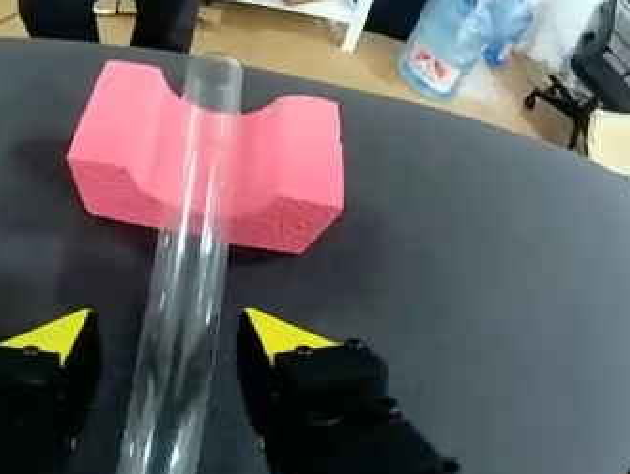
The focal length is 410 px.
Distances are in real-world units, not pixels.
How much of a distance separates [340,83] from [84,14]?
0.92 m

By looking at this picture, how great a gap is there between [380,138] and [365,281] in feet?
0.24

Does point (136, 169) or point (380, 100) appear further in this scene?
point (380, 100)

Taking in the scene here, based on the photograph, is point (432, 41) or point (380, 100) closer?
point (380, 100)

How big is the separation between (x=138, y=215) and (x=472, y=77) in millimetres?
1794

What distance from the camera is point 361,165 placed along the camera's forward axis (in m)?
0.18

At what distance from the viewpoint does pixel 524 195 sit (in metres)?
0.21

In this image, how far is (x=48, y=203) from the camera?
122 mm

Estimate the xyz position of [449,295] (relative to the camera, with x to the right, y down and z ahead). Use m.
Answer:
(0.058, 0.026, 0.165)

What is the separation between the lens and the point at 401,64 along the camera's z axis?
1.44 metres

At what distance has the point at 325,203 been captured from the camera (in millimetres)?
117

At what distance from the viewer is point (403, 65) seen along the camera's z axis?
56.15 inches

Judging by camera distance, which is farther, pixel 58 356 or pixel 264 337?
pixel 264 337

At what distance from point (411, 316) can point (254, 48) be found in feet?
4.32

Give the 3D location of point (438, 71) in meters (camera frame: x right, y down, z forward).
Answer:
(0.478, -0.553, 1.331)

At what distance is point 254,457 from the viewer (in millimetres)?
114

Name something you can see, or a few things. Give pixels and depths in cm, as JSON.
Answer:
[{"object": "pink foam block", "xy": [256, 172], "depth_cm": 11.7}]

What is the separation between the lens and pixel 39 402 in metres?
0.06
